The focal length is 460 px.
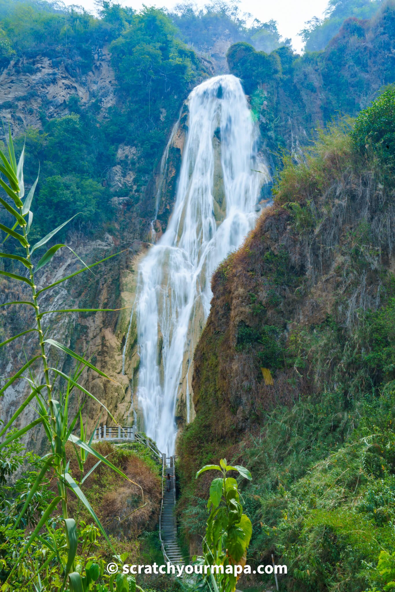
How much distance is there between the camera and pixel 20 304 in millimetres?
30625

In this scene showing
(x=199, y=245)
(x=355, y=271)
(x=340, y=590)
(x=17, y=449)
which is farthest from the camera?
(x=199, y=245)

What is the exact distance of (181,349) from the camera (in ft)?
81.1

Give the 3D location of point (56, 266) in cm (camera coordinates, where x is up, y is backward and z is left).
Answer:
(205, -3222, 984)

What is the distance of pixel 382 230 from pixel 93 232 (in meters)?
25.0

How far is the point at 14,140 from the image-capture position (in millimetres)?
34000

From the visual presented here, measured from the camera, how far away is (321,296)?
13445 millimetres

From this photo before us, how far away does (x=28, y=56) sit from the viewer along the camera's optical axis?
130ft

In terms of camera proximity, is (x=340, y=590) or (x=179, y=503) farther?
(x=179, y=503)

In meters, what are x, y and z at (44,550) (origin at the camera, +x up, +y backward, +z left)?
(-1.92, -3.48, 1.15)

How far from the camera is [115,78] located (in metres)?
41.3

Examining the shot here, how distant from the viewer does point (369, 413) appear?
9.30 m

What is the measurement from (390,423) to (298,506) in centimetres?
224

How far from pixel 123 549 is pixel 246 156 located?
90.1 ft

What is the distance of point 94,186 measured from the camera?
1357 inches

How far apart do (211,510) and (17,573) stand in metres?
2.03

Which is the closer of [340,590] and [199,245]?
[340,590]

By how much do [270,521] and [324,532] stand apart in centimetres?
233

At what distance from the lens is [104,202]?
35656 millimetres

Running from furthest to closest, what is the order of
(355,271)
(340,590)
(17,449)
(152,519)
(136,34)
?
(136,34), (152,519), (355,271), (340,590), (17,449)

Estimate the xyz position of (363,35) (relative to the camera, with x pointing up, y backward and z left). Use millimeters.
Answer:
(21669, -38281, -13785)

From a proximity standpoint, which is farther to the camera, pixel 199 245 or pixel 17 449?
pixel 199 245

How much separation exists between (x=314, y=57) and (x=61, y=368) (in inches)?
1318
